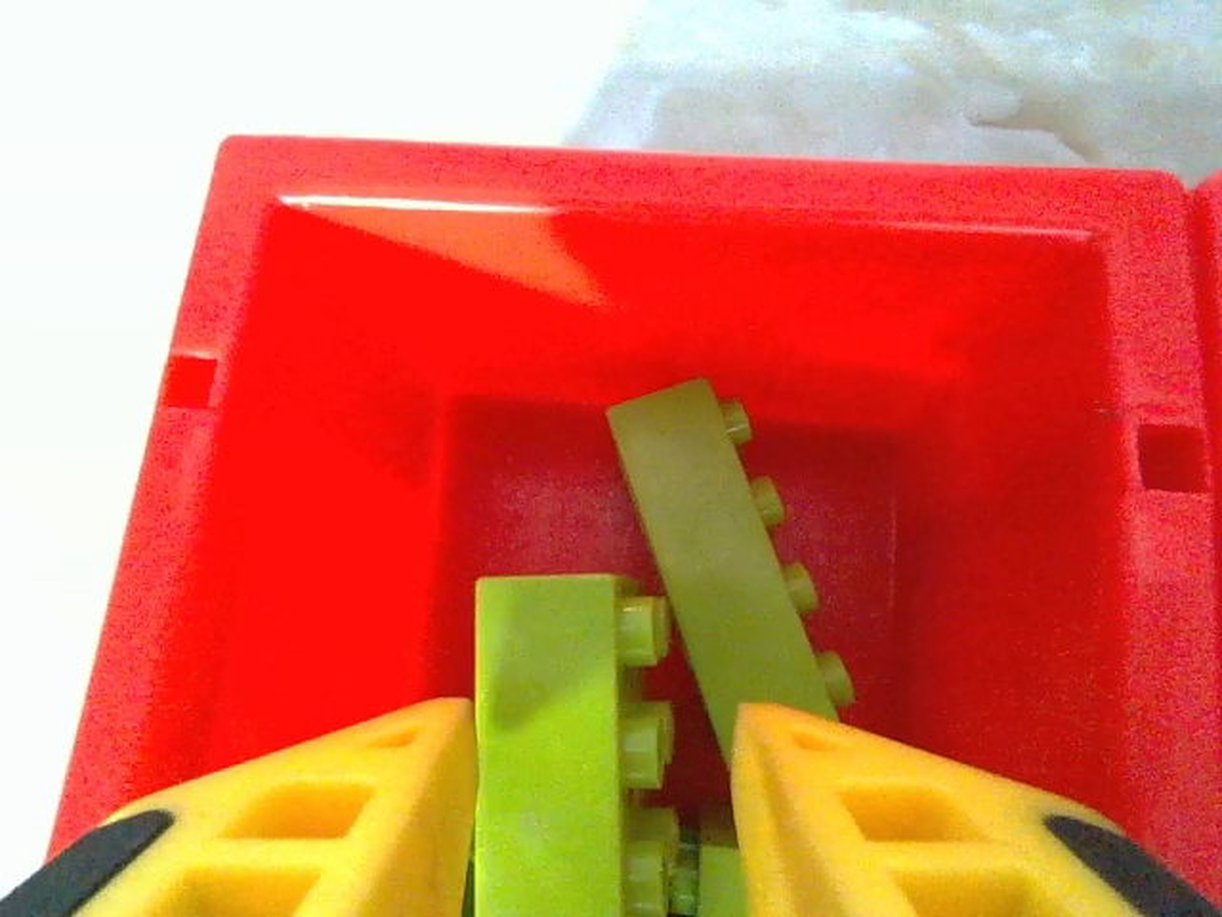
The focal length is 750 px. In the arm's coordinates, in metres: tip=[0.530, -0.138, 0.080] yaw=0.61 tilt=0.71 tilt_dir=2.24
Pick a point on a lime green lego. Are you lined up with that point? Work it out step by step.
Lime green lego: pixel (550, 726)
Where the gripper would land if lowered vertically: (606, 736)
Gap right in the image ≈ -0.007 m
Gap up in the image ≈ 0.002 m
Image right, in the arm's axes = (cos(yaw), sin(yaw)) = (cos(0.61), sin(0.61)) = (0.820, 0.573)
Image up, in the arm's axes = (-sin(yaw), cos(yaw)) = (-0.573, 0.820)
Move = gap right × image right + gap up × image up = -0.007 × (0.820, 0.573) + 0.002 × (-0.573, 0.820) = (-0.007, -0.002) m
New position = tip + move = (0.530, -0.138) + (-0.007, -0.002) = (0.523, -0.140) m
Distance to move = √((-0.007)² + (-0.002)²) = 0.007 m
Lined up (within 0.02 m)? 0.007 < 0.02, so yes
